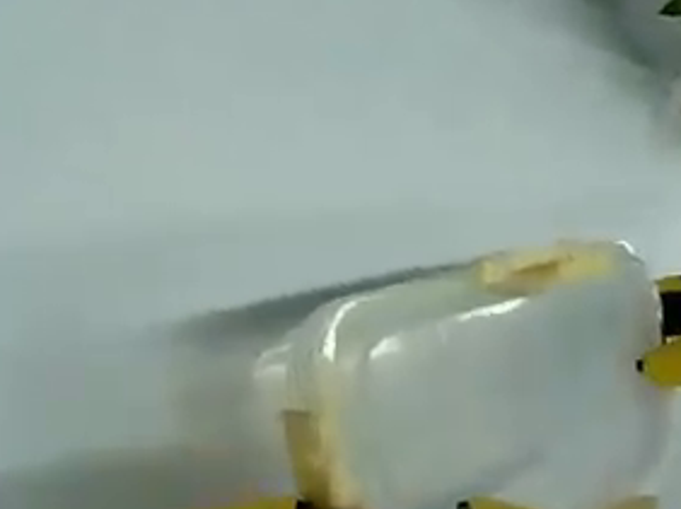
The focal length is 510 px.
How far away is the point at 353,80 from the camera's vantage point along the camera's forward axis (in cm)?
23.2

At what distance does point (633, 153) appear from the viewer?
37.9 cm

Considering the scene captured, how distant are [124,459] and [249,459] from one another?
0.05 meters

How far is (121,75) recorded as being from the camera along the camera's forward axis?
17.5 centimetres

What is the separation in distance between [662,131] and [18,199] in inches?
20.85

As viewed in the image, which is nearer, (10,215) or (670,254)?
(10,215)

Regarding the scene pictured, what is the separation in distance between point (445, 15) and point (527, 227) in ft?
0.45

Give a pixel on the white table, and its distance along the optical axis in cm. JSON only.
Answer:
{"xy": [105, 102], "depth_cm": 17.0}

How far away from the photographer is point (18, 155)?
5.93 inches

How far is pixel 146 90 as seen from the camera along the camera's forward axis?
180 millimetres

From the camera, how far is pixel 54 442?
13.9 centimetres

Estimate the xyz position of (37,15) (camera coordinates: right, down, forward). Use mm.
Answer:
(-122, -94, 159)

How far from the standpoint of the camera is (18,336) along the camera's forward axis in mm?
141

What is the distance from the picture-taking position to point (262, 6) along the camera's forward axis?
0.702 ft

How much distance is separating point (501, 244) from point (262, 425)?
158 mm

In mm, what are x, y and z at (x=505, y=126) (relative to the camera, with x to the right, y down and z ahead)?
(97, -77, 285)

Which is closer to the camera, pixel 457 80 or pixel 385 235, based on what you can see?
pixel 385 235

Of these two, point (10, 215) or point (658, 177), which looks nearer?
point (10, 215)

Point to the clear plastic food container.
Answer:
(479,404)
